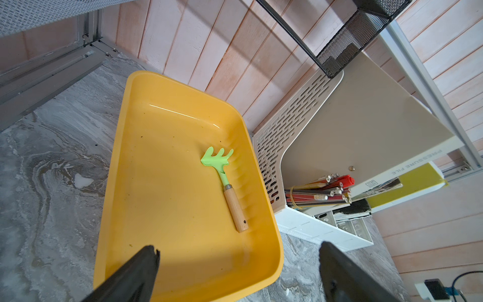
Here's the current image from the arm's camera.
Left or right of the gripper: the hand rake?
left

Left or right of the gripper: the storage box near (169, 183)?
left

Depth reading at the storage box (m)? Roughly is fine.
0.30

How much farther forward along the gripper's axis is the hand rake than the fingertips (m)? Roughly is fine.
0.23

